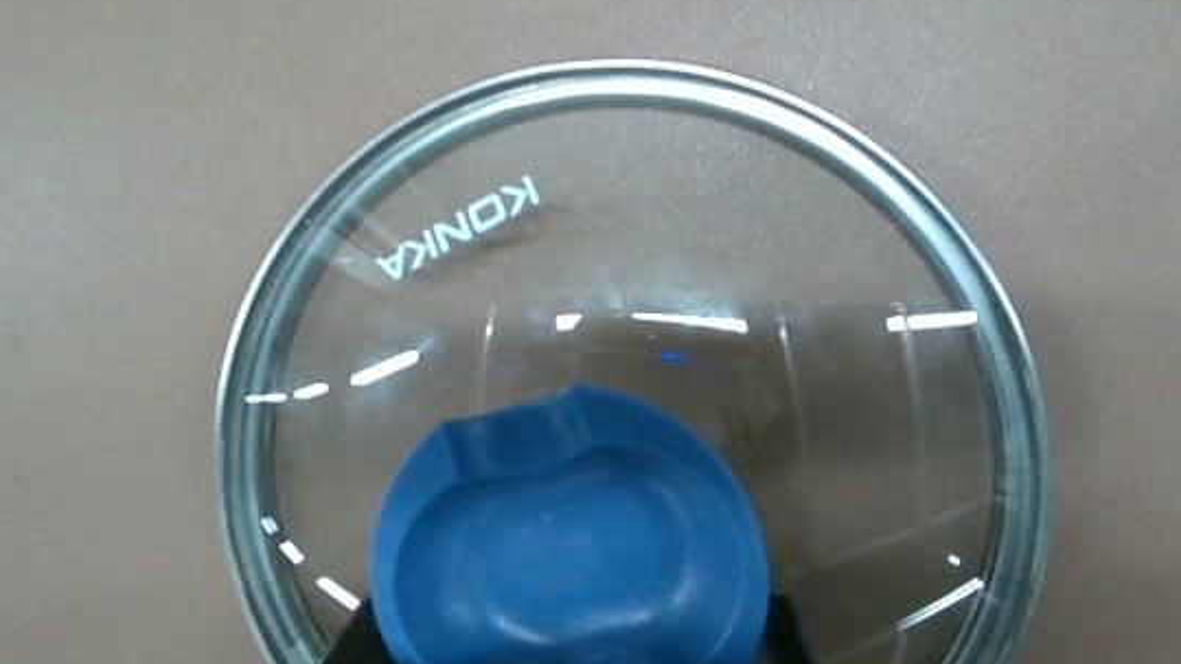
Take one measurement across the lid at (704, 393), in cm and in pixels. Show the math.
True size ~ 16.9 cm
Opposite edges: (231, 343), (1043, 429)
Size in the image = sqrt((1043 - 231)**2 + (429 - 343)**2) = 817 px
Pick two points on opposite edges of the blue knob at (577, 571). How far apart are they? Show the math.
True size ~ 6.0 cm
Opposite edges: (378, 618), (758, 530)
Size in the image = sqrt((758 - 378)**2 + (618 - 530)**2) = 390 px
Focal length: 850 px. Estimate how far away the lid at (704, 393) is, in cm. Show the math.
Depth = focal length * true size / size in the image = 850 * 16.9 / 817 = 17.6 cm
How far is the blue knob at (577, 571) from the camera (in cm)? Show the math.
Depth = focal length * true size / size in the image = 850 * 6.0 / 390 = 13.1 cm
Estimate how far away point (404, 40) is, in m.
0.179
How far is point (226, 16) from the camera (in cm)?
18.4
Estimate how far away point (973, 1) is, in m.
0.165
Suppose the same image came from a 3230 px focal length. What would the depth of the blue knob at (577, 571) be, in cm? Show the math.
Depth = focal length * true size / size in the image = 3230 * 6.0 / 390 = 49.7 cm
